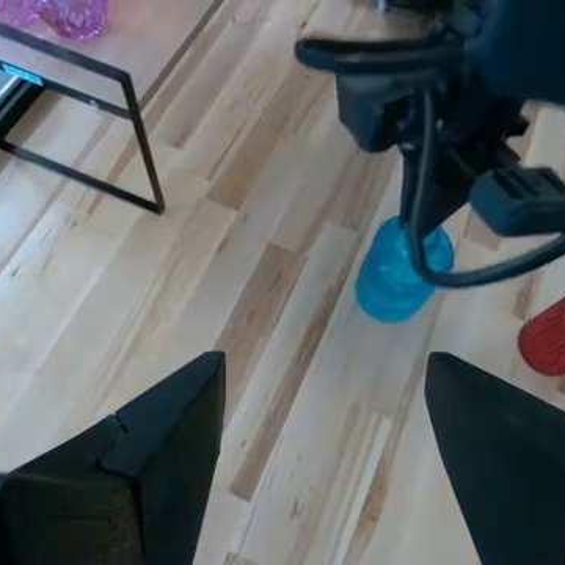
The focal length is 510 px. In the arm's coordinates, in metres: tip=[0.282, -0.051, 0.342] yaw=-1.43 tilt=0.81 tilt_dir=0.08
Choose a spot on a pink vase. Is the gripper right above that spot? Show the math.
Pink vase: pixel (83, 29)
Spot straight below the gripper: (278, 495)
Gap right in the picture ≈ -0.167 m
Gap up in the picture ≈ 0.341 m
Picture right, in the arm's axes = (cos(yaw), sin(yaw)) = (cos(-1.43), sin(-1.43)) = (0.140, -0.990)
Picture up, in the arm's axes = (-sin(yaw), cos(yaw)) = (0.990, 0.140)
Move = gap right * picture right + gap up * picture up = -0.167 * (0.140, -0.990) + 0.341 * (0.990, 0.140) = (0.314, 0.213) m
Target = tip + move = (0.282, -0.051) + (0.314, 0.213) = (0.596, 0.162) m
Length of the move = sqrt(0.314^2 + 0.213^2) = 0.379 m
Lined up (within 0.02 m)? 0.379 >= 0.02, so no
